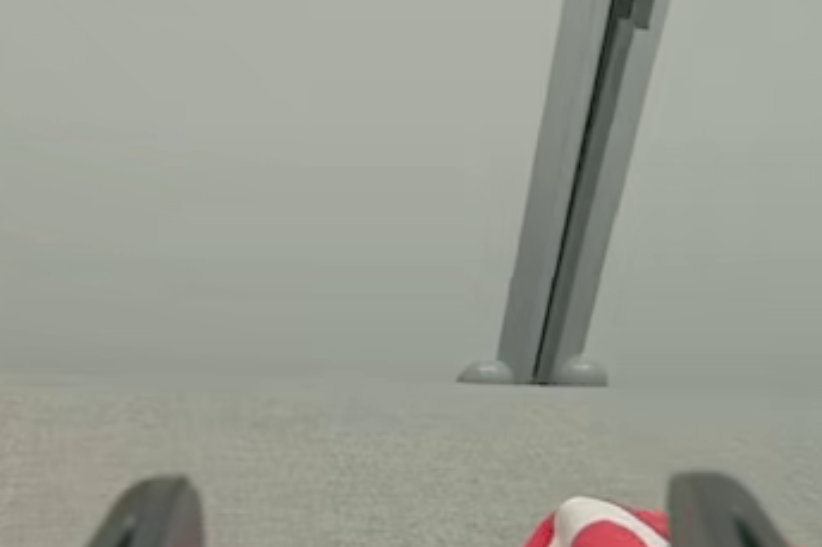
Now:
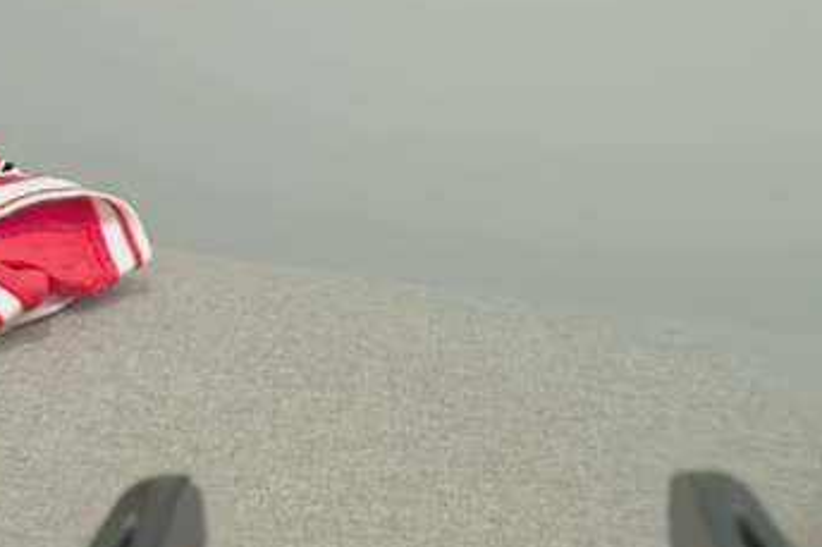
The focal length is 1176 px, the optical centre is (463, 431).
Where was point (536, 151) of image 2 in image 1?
[155, 201]
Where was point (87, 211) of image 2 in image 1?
out of view
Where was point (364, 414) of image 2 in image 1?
out of view
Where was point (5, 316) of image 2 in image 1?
out of view
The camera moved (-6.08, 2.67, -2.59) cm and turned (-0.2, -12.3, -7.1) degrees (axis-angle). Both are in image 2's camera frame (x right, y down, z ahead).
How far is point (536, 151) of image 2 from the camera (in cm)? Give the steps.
Same point in image 1: (155, 201)
Lens distortion: small
Corrected for the turn = (155, 201) rotated by (0.2, 12.3, 7.1) degrees = (443, 184)
Shift in x = 443 - 536 = -93 px
Pixels from centre = 443 - 463 = -20 px
Depth = (focal length · move right - pixels from centre · move ahead) / shift = (1176 · (-6.08) - (-20) · (-2.59)) / (-93) = (-7150.08 - 51.8) / (-93) = -7201.88 / (-93) = 77.4 cm
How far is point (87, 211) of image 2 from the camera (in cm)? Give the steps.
Same point in image 1: out of view, so can't triangulate
Depth by eye ≈ 43.3 cm
